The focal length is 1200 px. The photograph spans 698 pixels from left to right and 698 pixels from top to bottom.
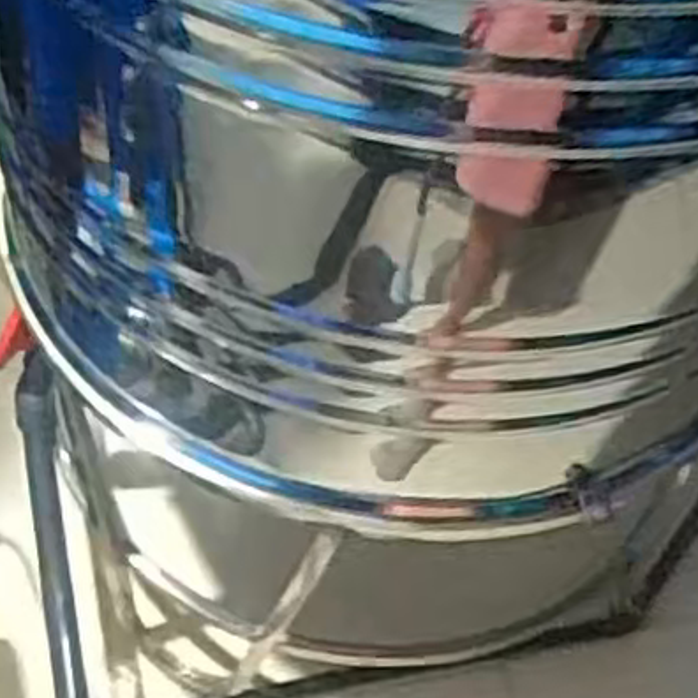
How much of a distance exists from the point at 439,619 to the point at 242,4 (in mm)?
747

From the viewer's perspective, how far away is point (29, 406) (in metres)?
1.339

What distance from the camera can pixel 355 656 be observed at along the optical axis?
49.09 inches

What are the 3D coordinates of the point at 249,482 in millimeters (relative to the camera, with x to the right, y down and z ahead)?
(-84, 110, 1005)

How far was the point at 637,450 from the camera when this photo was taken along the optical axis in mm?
1050

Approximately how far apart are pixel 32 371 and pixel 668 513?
0.706 metres

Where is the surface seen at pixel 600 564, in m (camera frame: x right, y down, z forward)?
(0.263, 0.225, 1.298)

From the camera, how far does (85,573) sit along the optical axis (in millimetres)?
1346

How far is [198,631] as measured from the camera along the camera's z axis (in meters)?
1.350

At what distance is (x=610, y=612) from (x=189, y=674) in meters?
0.470

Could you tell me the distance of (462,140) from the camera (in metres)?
0.693

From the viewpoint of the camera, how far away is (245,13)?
0.691 metres

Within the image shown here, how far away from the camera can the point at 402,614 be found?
121.7 centimetres

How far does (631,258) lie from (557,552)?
14.76 inches

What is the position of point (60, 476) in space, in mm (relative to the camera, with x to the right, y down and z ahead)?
(-327, 144, 1358)

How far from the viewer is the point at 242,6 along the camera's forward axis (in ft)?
2.253

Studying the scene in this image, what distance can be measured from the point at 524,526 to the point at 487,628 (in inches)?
11.89
